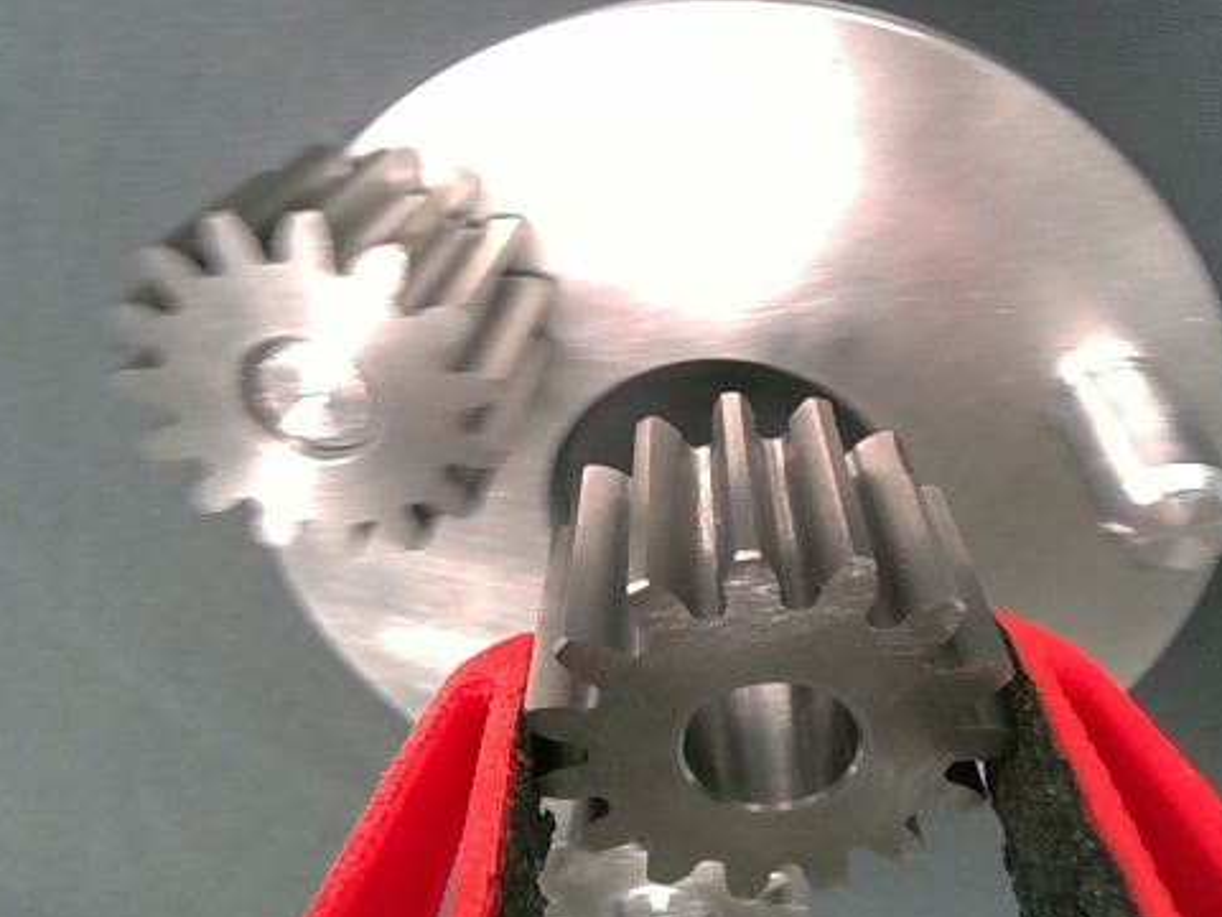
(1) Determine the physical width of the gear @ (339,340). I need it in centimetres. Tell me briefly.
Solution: It's about 4.8 cm across.
